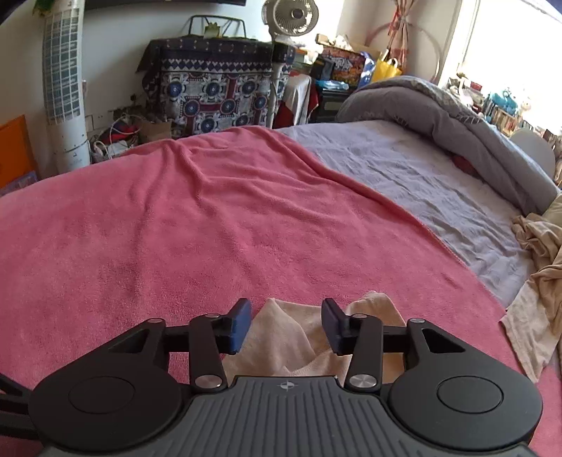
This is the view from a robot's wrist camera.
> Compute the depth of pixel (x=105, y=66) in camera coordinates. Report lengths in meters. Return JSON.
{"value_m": 0.780}
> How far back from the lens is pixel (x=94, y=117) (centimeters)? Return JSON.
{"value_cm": 90.4}
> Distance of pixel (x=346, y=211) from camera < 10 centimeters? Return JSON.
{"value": false}
